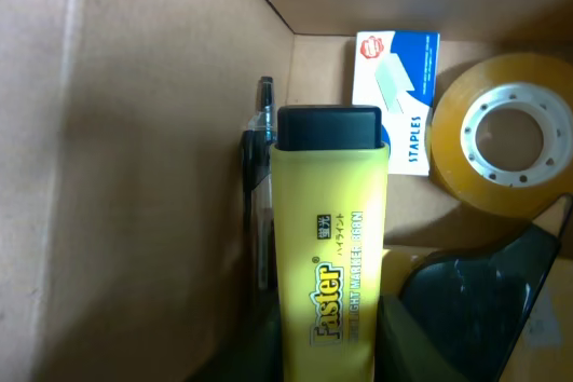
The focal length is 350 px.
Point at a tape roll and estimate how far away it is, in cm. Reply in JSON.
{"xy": [526, 81], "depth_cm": 12.1}
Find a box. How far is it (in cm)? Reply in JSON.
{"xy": [396, 54], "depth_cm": 13.1}
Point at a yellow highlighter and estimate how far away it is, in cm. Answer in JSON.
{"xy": [329, 151], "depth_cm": 7.1}
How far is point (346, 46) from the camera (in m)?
0.15
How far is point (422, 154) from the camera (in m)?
0.13
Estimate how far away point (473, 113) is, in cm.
12.7
